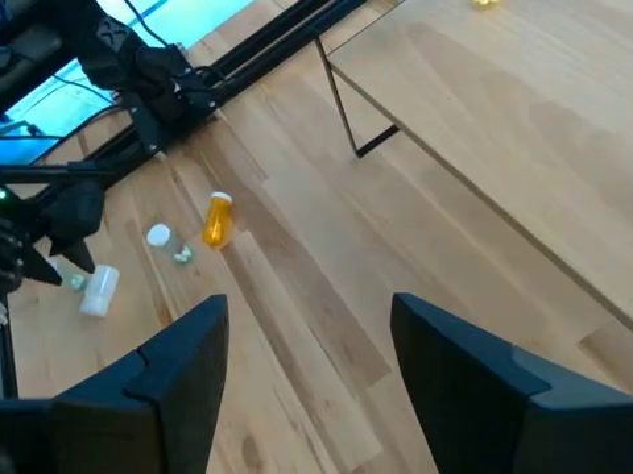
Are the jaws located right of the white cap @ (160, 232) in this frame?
yes

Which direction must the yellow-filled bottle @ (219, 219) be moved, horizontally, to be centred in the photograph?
right

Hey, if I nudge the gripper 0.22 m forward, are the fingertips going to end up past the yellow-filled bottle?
no

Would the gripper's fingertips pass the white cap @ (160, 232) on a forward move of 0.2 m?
no

